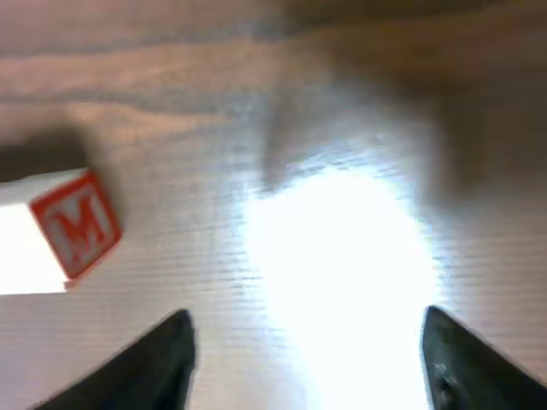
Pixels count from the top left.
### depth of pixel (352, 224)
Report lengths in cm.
I'd estimate 12.5cm.

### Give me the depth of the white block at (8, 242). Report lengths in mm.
It's about 121mm away.

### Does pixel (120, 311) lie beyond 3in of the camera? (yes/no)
Yes.

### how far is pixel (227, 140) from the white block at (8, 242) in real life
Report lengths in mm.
Roughly 75mm.

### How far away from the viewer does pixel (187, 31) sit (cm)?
I'd say 11.0cm.

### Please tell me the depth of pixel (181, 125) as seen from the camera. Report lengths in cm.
I'd estimate 12.5cm.

